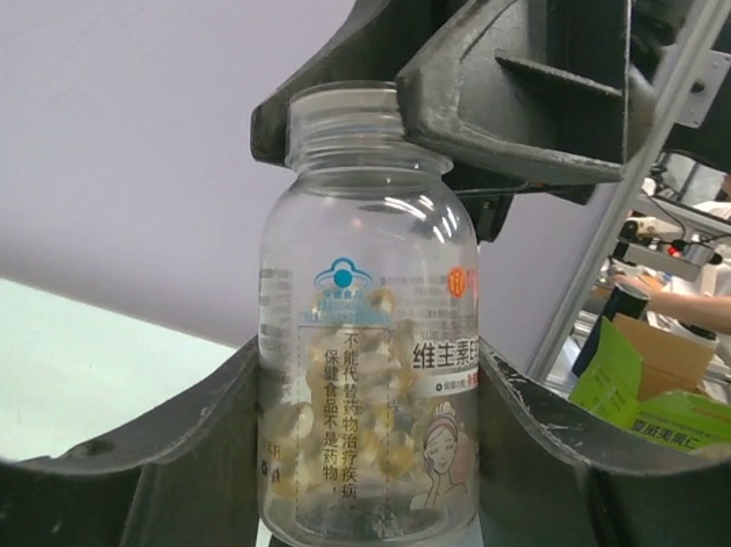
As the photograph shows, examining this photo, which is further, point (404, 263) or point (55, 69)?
point (55, 69)

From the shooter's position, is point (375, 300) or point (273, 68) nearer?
point (375, 300)

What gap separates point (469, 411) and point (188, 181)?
78.4 centimetres

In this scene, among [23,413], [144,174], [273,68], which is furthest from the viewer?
[144,174]

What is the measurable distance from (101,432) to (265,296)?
22.96 inches

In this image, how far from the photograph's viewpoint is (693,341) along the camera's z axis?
3.054ft

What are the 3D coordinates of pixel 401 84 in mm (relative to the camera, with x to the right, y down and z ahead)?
(7, -37, 104)

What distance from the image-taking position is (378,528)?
10.5 cm

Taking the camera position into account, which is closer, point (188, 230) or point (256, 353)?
point (256, 353)

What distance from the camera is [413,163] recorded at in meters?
0.116

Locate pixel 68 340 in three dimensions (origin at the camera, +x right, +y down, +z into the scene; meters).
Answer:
(-0.407, 0.091, 0.732)

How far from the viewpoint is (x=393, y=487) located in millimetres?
106

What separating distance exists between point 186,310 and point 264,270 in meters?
0.831

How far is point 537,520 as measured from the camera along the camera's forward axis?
8.0cm

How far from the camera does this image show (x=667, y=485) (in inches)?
1.76

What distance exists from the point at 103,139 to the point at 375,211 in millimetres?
825

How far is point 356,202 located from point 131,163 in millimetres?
805

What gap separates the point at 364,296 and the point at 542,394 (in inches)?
1.54

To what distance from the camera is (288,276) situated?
0.375 feet

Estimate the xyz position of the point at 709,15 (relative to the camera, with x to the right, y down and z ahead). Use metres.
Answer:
(0.430, -0.322, 0.644)

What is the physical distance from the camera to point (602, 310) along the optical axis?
3.336 ft

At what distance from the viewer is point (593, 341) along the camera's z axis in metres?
1.016

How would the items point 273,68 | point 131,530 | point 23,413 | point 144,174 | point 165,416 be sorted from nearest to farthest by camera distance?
point 131,530
point 165,416
point 23,413
point 273,68
point 144,174
